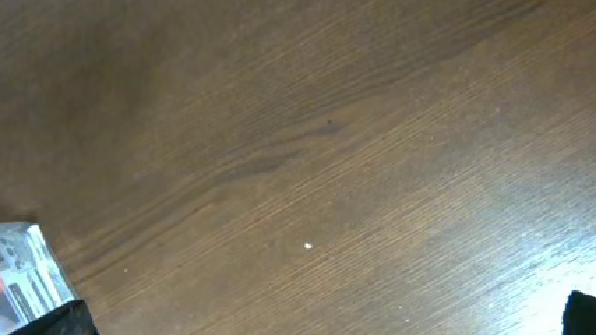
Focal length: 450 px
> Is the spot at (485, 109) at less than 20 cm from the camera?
no
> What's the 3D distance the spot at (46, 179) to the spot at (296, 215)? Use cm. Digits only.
18.4
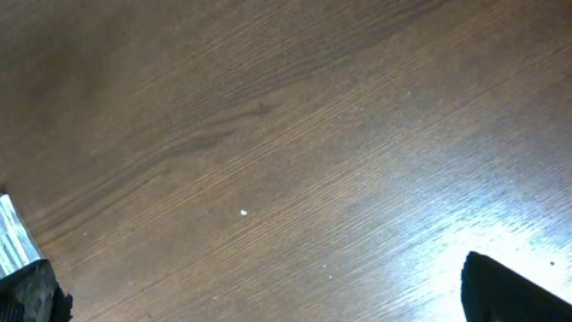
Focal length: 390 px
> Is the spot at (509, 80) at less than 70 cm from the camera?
yes
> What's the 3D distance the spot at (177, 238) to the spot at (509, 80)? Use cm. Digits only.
29.6
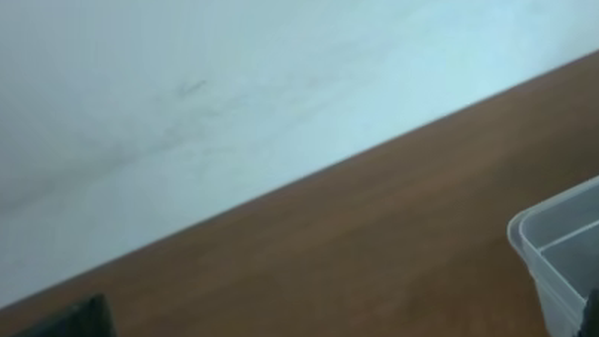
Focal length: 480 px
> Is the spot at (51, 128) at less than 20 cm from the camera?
no
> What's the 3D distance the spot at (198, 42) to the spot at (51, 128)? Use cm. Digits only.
19.9
